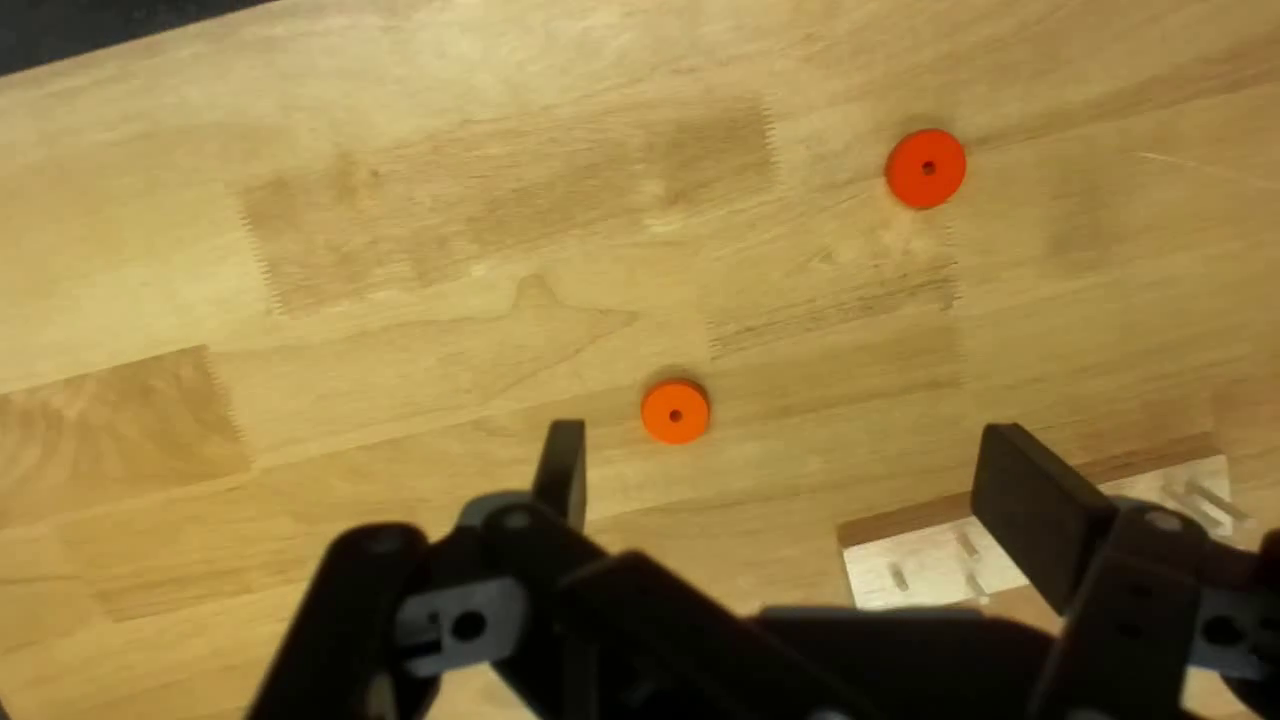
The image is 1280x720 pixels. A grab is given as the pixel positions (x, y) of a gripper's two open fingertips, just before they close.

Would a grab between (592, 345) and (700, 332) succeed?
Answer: No

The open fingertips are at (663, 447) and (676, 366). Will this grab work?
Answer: Yes

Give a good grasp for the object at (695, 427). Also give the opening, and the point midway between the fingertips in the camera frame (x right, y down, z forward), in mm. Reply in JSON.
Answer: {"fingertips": [[622, 413], [726, 401]], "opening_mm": 58, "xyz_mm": [17, 24, 403]}

